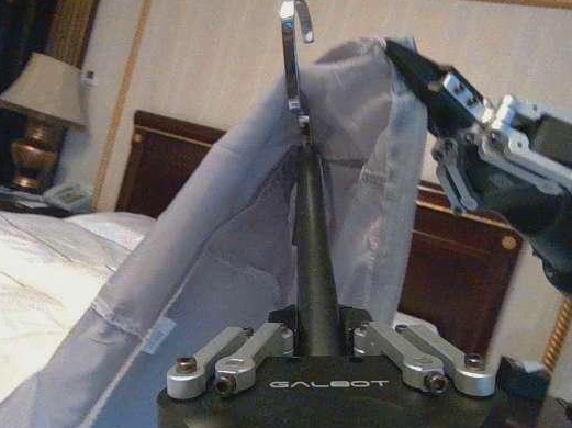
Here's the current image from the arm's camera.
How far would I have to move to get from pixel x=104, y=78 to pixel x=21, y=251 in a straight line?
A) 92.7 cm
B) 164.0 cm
B
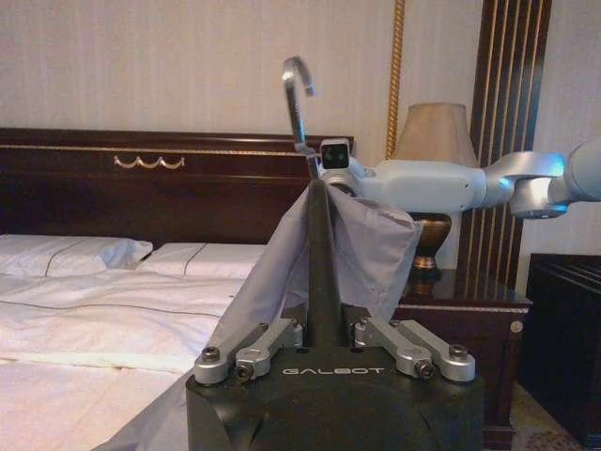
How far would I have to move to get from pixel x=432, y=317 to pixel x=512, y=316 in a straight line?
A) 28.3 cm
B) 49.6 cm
A
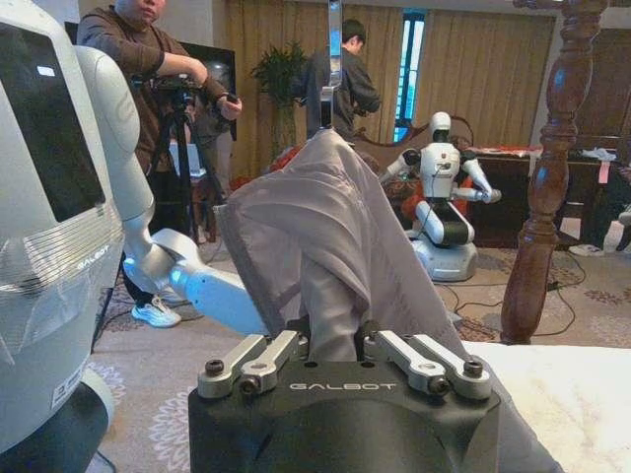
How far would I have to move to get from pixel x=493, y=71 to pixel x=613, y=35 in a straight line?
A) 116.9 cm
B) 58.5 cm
A
